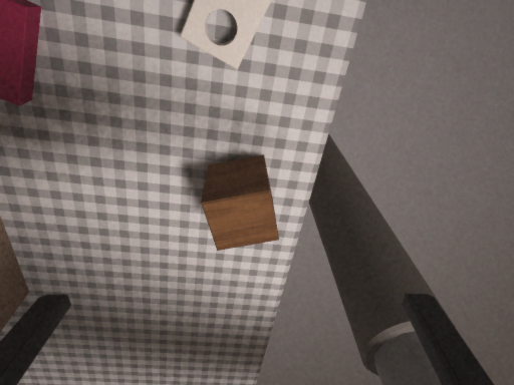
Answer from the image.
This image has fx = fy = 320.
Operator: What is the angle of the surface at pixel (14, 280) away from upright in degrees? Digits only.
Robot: 0
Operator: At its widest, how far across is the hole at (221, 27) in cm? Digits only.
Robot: 1.6
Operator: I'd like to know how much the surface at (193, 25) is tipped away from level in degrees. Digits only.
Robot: 0
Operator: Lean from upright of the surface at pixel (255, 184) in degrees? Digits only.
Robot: 0
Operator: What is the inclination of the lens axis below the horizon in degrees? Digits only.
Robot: 58
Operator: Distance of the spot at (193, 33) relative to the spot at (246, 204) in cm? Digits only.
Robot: 8.7
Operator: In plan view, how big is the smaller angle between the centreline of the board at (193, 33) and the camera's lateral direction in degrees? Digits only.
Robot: 61
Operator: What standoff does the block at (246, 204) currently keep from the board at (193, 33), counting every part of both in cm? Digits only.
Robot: 5.4
